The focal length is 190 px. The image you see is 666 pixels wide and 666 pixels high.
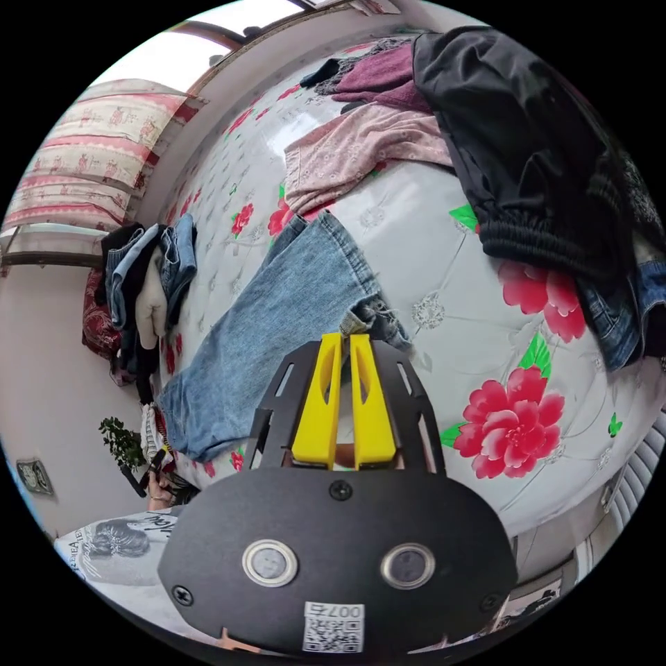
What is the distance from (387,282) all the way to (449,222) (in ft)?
0.381

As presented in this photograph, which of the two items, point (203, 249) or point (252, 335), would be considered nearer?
point (252, 335)

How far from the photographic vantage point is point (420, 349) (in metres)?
0.217

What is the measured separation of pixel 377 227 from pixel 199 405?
0.619m

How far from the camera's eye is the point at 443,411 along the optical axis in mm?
200

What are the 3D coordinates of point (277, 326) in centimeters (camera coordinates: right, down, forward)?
(-9.5, -2.2, 30.8)

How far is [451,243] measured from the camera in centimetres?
19.7

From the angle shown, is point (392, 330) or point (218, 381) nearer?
point (392, 330)

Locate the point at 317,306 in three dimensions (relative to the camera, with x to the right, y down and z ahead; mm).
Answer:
(-26, -48, 274)

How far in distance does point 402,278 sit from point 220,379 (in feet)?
1.400

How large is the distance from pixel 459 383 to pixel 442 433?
2.54 inches

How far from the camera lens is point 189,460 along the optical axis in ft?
2.108

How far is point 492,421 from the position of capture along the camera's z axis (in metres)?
0.170

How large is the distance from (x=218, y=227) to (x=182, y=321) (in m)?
0.365

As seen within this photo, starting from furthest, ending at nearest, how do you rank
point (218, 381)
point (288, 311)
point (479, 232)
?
point (218, 381)
point (288, 311)
point (479, 232)

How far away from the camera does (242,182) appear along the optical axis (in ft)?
1.428

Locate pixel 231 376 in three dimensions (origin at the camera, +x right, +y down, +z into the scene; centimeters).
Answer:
(-22.0, 7.7, 37.4)

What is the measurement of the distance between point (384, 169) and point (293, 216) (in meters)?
0.170

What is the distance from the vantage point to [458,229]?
191 mm

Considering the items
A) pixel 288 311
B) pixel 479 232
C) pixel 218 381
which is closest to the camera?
pixel 479 232

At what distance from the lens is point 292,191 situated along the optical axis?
29.3cm

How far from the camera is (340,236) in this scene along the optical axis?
25.8cm

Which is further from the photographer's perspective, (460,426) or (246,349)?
(246,349)
